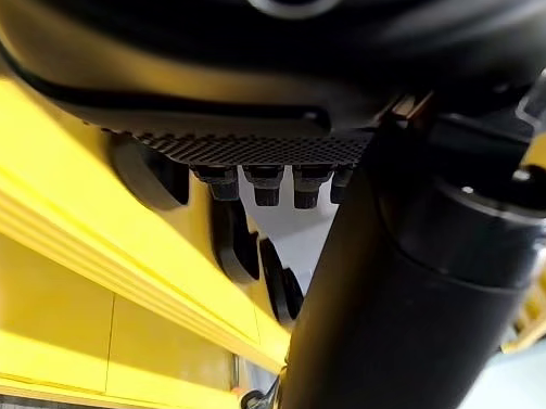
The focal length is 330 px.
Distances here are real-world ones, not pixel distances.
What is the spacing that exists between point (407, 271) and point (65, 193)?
0.33 meters

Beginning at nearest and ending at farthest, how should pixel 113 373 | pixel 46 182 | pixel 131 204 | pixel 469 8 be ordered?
pixel 469 8
pixel 46 182
pixel 131 204
pixel 113 373

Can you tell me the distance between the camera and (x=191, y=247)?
0.51 meters

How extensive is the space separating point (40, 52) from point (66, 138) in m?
0.33

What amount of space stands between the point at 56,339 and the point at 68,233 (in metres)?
0.45

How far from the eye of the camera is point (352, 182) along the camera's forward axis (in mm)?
60

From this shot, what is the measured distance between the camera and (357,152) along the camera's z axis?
68mm

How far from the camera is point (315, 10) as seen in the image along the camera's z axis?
43mm

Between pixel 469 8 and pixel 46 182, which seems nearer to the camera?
pixel 469 8

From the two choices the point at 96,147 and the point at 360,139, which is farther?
the point at 96,147

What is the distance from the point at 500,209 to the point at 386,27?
2.8 cm

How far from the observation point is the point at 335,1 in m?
0.04

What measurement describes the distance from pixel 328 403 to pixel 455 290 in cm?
3.6

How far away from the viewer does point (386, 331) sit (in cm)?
5.3

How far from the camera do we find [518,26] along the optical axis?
3.9cm

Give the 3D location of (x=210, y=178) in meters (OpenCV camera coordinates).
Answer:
(-0.026, -0.010, 0.136)

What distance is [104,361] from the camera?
2.270ft

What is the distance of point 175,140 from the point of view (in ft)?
0.26

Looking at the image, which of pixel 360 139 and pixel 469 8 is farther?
pixel 360 139

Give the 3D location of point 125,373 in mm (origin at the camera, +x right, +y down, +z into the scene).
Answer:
(-330, 380, 731)

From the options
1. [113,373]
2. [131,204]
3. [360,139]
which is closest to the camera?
[360,139]

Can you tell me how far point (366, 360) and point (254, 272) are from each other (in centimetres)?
61.0

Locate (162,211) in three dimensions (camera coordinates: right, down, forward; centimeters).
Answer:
(-15.3, 1.0, 46.3)
